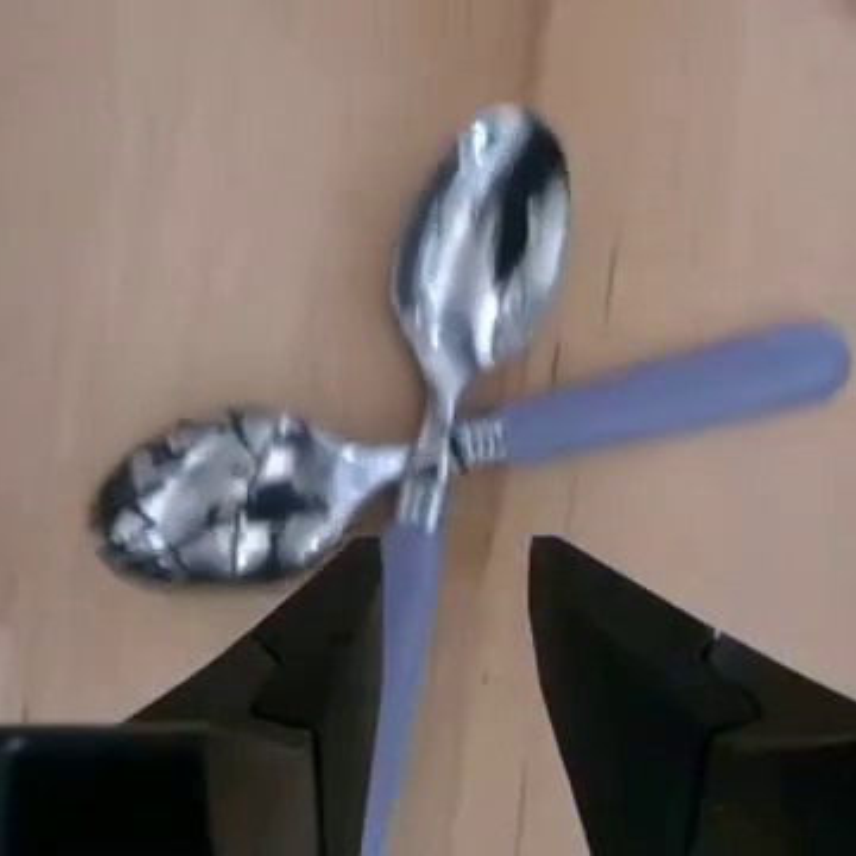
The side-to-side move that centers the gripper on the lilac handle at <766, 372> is 0.072 m to the right.
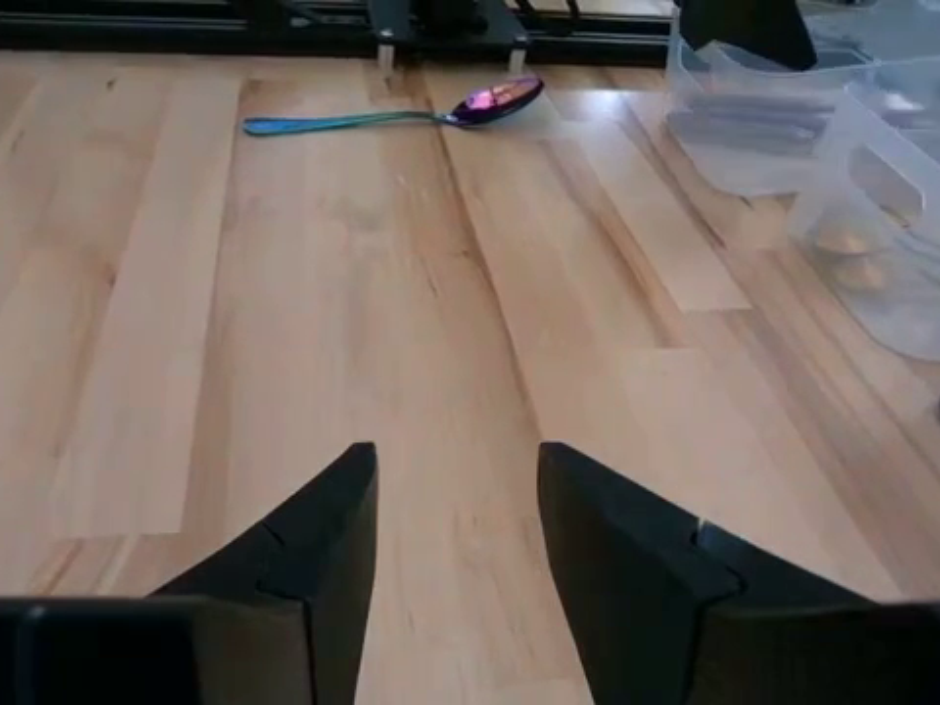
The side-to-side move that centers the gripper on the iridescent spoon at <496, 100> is 0.050 m to the right.
